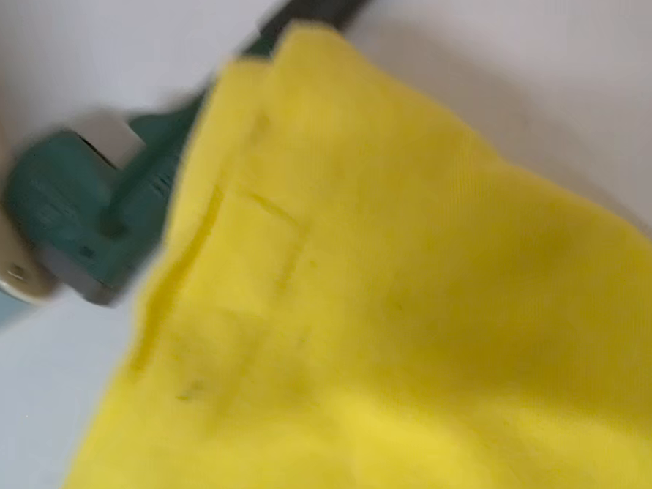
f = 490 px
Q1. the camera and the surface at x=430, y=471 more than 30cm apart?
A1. no

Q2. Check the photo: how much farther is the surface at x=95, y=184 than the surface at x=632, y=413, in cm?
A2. 4.6cm

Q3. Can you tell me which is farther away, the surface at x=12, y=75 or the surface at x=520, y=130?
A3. the surface at x=12, y=75

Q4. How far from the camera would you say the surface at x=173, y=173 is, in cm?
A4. 19.2cm

